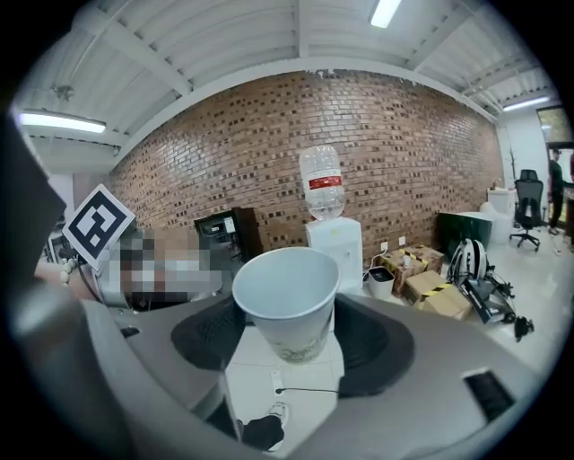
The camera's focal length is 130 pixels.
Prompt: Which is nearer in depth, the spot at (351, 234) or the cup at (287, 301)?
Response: The cup at (287, 301)

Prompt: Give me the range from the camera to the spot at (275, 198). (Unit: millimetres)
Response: 1229 mm

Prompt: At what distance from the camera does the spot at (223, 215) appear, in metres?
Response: 0.87 m

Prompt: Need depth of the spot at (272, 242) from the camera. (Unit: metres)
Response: 1.32 m

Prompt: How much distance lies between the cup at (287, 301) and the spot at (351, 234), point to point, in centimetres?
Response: 69 cm

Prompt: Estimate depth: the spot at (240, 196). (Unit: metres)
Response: 1.24 m

